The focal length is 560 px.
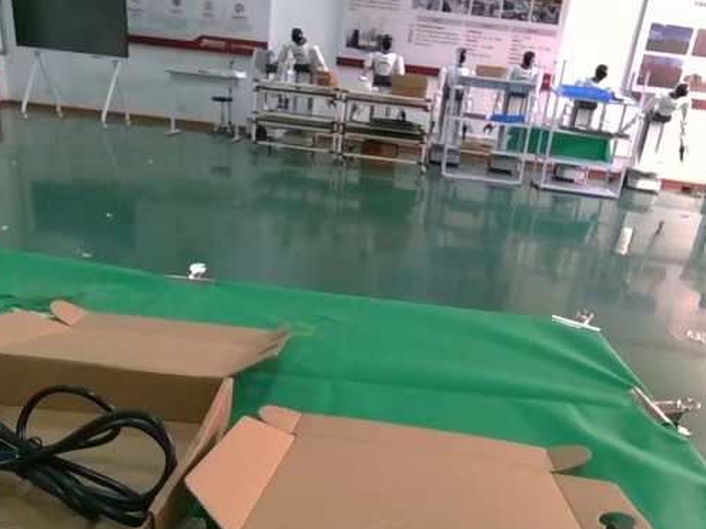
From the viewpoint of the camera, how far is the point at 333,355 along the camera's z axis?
0.683 m

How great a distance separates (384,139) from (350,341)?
245.10 inches

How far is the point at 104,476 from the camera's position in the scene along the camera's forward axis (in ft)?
1.354

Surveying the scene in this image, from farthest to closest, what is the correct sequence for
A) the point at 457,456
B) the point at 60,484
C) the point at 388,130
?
the point at 388,130, the point at 457,456, the point at 60,484

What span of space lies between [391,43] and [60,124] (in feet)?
13.491

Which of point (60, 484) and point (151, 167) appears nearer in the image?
point (60, 484)

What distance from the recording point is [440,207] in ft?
17.605

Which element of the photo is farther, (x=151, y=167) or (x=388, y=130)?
(x=388, y=130)

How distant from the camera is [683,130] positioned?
6333 millimetres

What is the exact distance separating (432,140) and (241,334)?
6.435 m

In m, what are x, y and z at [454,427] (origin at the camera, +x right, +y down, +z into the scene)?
(0.102, 0.163, 0.550)

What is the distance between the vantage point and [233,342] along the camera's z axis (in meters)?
0.676

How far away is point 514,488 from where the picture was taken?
43.3 cm

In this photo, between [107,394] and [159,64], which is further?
[159,64]

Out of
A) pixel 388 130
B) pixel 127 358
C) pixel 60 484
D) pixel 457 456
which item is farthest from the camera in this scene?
pixel 388 130

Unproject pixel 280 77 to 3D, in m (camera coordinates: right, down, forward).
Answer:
(-0.865, -2.230, 6.843)

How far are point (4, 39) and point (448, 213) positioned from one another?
569.9 centimetres

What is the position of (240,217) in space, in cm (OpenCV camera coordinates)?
(-86.6, -35.9, 437.5)

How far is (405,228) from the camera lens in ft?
15.027

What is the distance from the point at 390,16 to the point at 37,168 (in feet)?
13.939

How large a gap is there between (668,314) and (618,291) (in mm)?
372

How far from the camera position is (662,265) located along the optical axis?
434.9 cm

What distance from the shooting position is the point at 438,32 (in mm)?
6805
